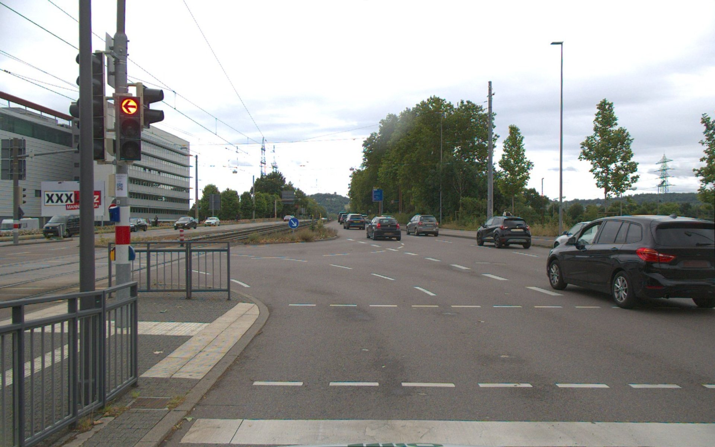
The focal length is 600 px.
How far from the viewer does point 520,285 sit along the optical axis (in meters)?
13.9

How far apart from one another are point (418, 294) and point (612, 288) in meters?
3.68

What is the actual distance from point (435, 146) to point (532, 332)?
59901 millimetres

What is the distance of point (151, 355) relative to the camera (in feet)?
21.7

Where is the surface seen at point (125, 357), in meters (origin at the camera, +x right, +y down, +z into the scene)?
(-2.02, 1.12, 5.11)

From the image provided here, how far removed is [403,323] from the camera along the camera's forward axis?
9056 millimetres

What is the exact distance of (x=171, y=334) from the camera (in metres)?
7.80

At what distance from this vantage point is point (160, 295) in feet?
36.3

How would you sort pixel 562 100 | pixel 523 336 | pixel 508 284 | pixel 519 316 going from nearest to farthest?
pixel 523 336 < pixel 519 316 < pixel 508 284 < pixel 562 100

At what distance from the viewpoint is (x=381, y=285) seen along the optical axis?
1378 centimetres

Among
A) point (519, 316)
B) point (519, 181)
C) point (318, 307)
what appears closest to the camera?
point (519, 316)

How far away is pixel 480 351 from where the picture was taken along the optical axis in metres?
7.15

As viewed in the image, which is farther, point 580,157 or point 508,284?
point 580,157

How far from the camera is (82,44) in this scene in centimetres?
482

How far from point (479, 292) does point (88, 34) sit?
31.0 ft

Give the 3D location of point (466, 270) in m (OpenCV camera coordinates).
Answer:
(3.02, 1.42, 17.58)

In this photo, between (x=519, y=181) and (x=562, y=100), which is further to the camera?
(x=519, y=181)

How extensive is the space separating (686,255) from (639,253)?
906 mm

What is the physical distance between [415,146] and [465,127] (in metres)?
6.98

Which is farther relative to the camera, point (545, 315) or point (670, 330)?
point (545, 315)

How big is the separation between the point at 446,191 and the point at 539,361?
57.5m

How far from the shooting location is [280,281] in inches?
561

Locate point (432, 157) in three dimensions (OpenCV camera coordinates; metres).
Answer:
(7.82, -6.65, 67.78)
